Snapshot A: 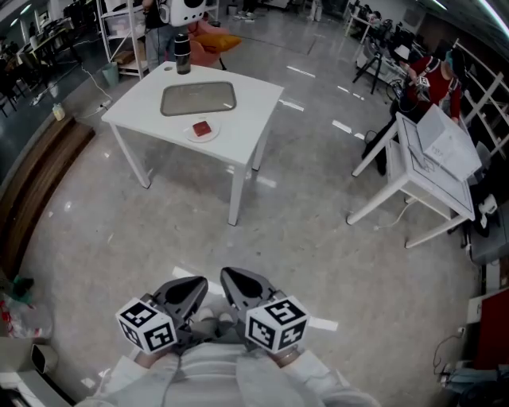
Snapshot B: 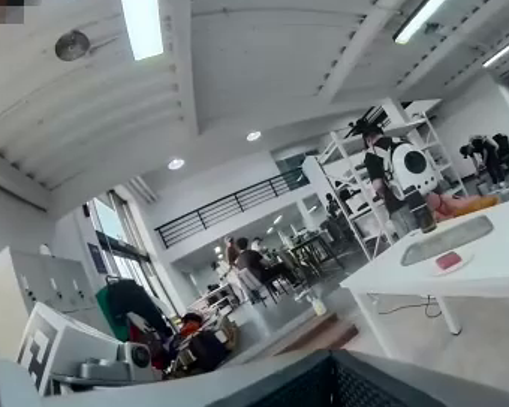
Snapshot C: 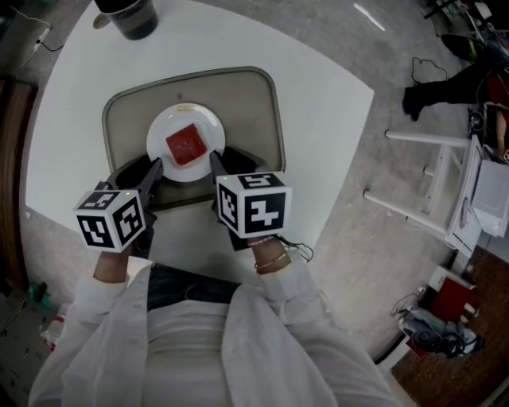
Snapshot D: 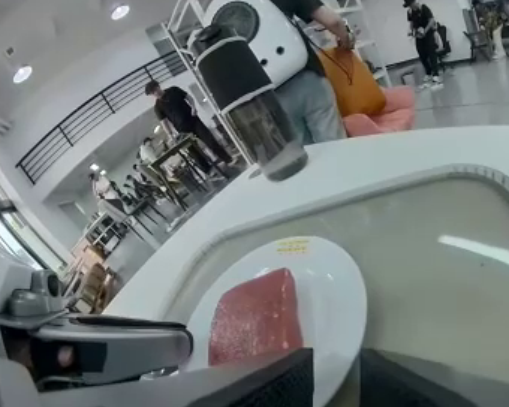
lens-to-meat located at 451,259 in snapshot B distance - 0.44m
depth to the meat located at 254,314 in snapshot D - 0.14m
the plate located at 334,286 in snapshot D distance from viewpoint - 0.13m
